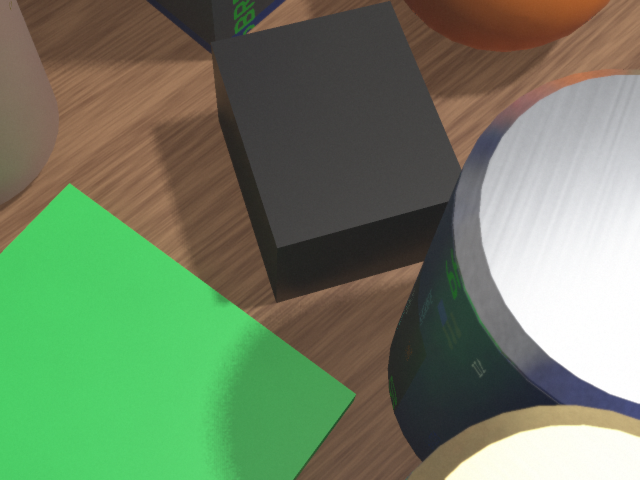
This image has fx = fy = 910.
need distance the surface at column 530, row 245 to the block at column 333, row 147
approx. 4in
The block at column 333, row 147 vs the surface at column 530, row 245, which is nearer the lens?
the surface at column 530, row 245
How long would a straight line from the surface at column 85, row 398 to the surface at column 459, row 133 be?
approx. 6in
